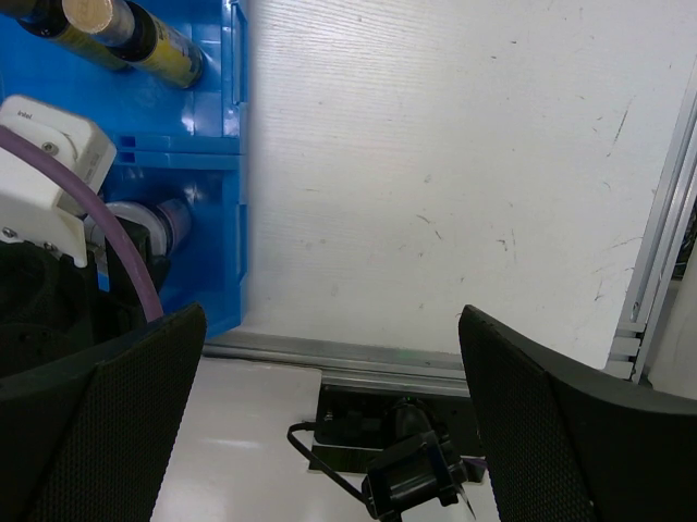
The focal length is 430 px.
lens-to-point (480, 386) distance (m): 0.125
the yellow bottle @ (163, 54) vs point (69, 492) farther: yellow bottle @ (163, 54)
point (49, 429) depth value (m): 0.074
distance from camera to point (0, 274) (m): 0.207
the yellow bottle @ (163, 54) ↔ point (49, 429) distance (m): 0.307
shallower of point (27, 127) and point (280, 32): point (27, 127)
